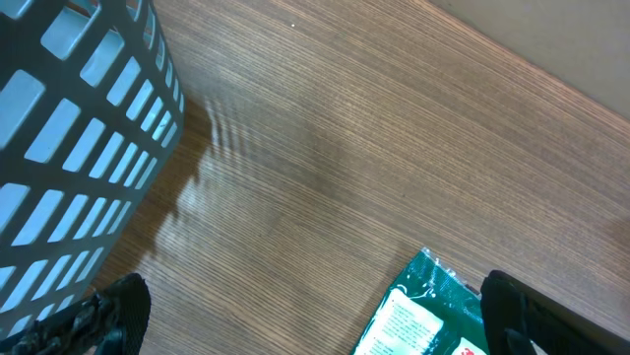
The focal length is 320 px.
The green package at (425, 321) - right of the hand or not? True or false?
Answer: True.
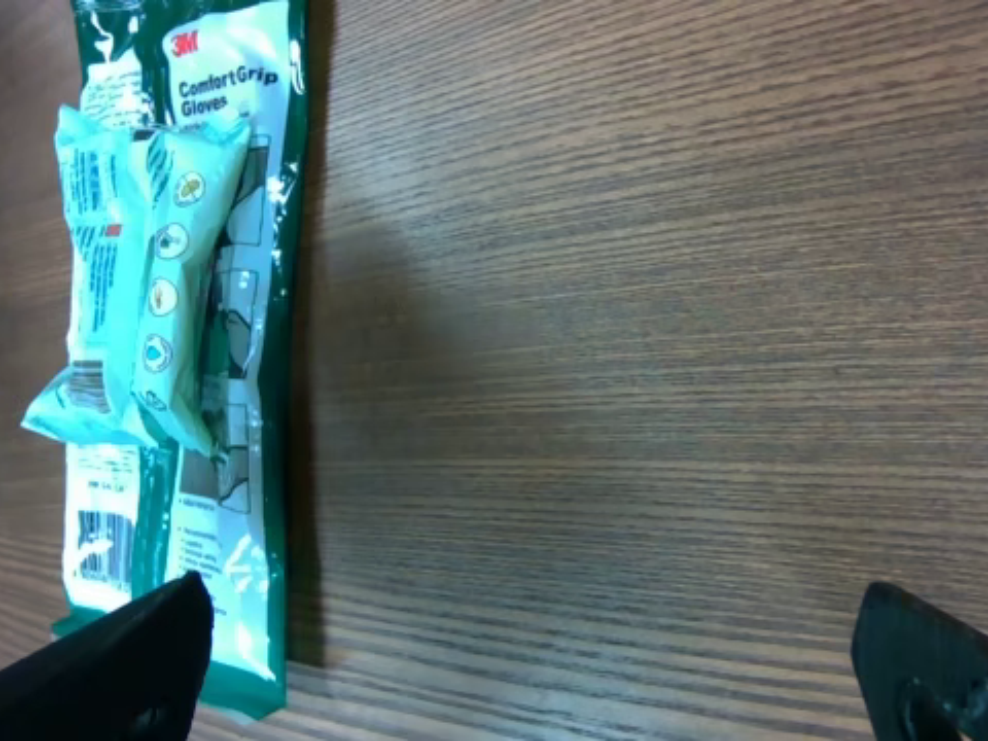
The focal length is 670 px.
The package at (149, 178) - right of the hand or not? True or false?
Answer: False.
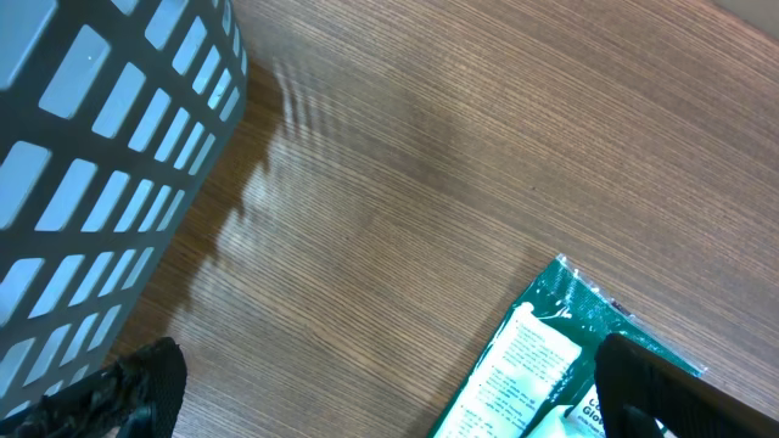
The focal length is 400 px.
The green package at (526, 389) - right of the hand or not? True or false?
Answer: True.
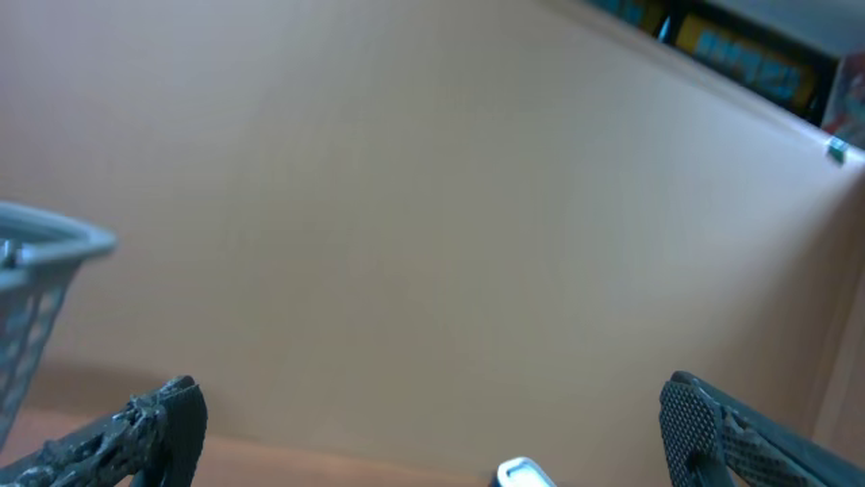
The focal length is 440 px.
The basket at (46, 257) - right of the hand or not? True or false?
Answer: False.
